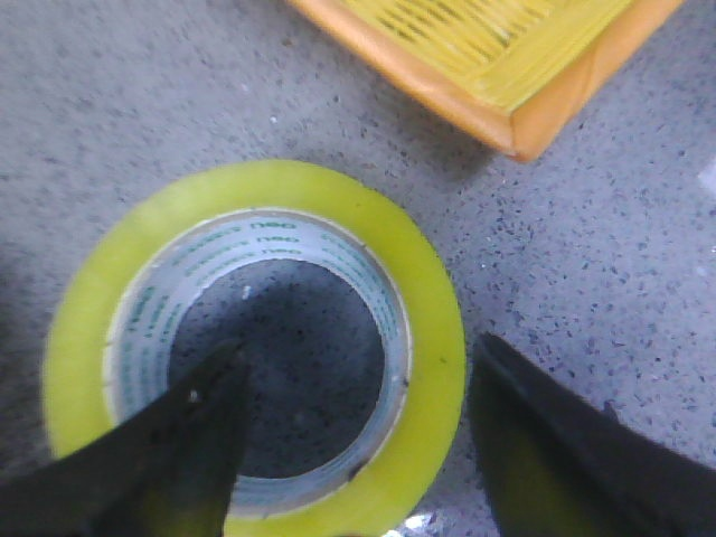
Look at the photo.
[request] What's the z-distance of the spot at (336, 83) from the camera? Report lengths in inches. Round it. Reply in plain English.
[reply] The spot at (336, 83) appears at a camera distance of 9 inches.
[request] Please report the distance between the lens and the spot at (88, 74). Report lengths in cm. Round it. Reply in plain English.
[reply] In this image, the depth of the spot at (88, 74) is roughly 22 centimeters.
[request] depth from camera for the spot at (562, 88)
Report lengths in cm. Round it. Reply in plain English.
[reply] In camera coordinates, the spot at (562, 88) has a depth of 16 centimeters.
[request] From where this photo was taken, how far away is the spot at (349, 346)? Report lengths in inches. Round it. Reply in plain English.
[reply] The spot at (349, 346) sits 8 inches from the camera.
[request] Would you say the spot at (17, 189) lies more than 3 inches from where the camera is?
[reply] Yep
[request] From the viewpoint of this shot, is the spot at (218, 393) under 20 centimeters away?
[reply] Yep
